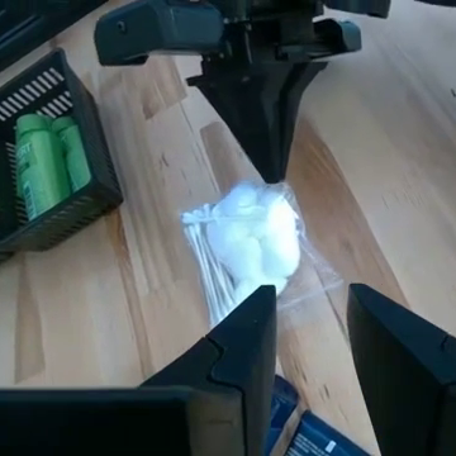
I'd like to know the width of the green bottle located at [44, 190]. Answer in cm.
around 3.9 centimeters
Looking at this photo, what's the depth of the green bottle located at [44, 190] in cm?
around 31.9 centimeters
